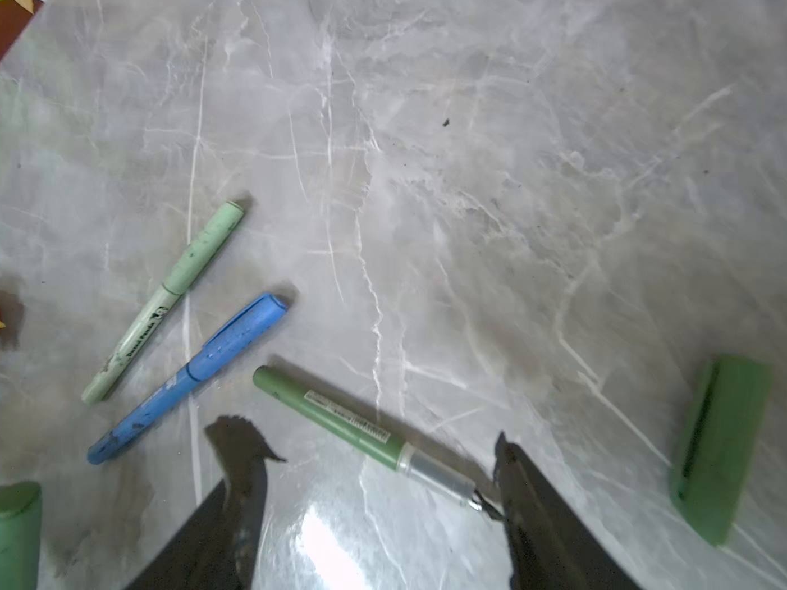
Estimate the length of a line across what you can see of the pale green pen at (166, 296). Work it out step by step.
Physical size ≈ 13.8 cm
Opposite edges: (86, 404), (236, 203)
Apparent size = √((236 - 86)² + (404 - 203)²) = 251 px
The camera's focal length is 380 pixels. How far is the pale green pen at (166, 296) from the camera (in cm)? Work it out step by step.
Depth = focal length · physical size / apparent size = 380 · 13.8 / 251 = 20.9 cm
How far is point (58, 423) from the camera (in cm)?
22.9
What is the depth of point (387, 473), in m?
0.17
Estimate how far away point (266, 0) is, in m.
0.25
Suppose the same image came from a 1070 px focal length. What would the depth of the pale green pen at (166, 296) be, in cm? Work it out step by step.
Depth = focal length · physical size / apparent size = 1070 · 13.8 / 251 = 58.8 cm
